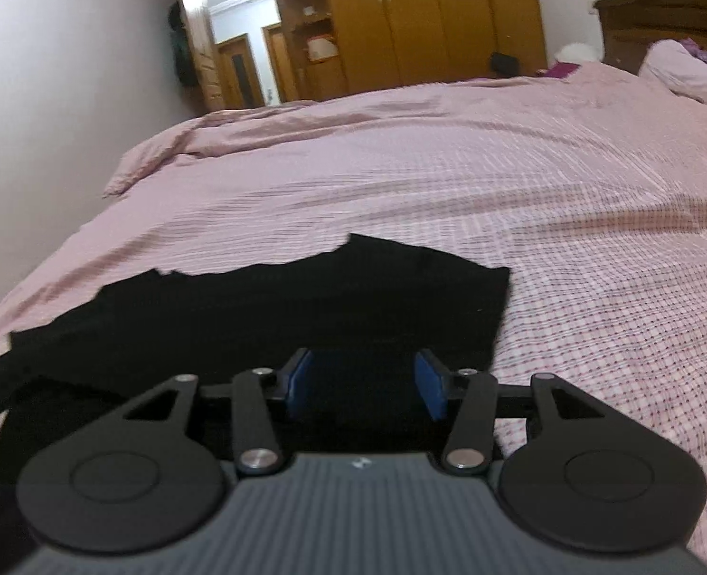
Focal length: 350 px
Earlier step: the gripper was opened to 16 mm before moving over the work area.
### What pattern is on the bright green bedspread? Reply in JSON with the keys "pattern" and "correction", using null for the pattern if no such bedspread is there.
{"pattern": null, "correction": "The bedspread is not bright green; it is pink and white."}

### Could you estimate how far the wooden wardrobe at pixel (x=452, y=27) is from the camera? In inches, please. Leave out the unit.
81.3

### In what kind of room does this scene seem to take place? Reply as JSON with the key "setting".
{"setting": "bedroom"}

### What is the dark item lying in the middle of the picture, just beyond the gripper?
It is a piece of black cloth, possibly a garment.

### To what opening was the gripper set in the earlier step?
The gripper was opened to 16 mm.

### Find the distance between pixel (x=196, y=369) and the camera. In inches, please. Leave out the unit.
9.6

